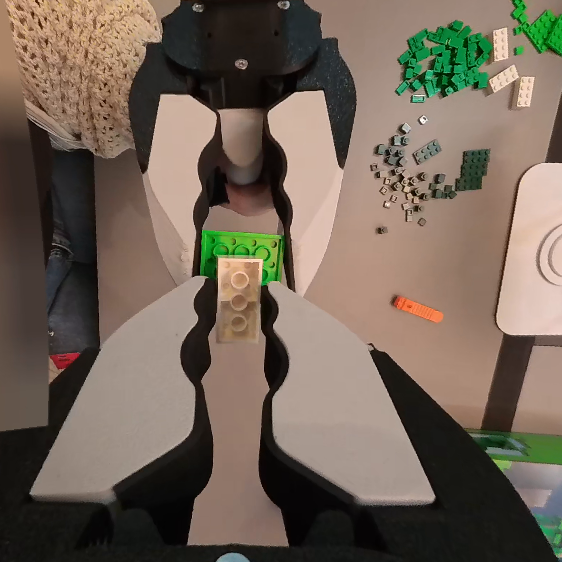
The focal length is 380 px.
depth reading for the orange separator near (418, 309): 54 cm
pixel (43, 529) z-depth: 5 cm
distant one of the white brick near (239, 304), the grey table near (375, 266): the grey table
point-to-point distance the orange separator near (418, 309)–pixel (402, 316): 2 cm
